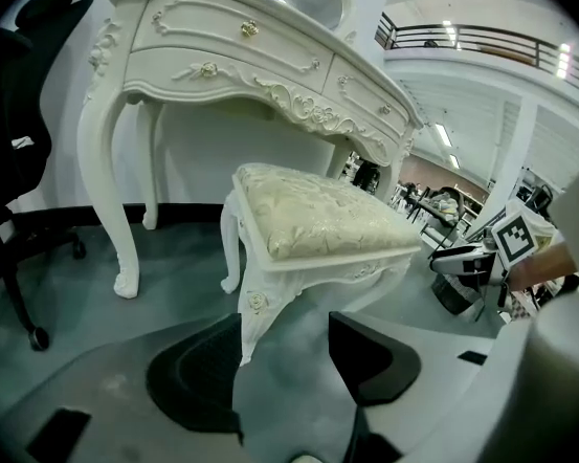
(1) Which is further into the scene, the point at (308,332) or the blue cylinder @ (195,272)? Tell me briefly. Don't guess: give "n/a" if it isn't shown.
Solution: n/a
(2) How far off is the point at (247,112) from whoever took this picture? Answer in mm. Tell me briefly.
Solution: The point at (247,112) sits about 552 millimetres away.
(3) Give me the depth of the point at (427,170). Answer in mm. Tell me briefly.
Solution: Roughly 4919 millimetres.
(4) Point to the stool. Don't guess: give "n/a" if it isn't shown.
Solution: (314,221)
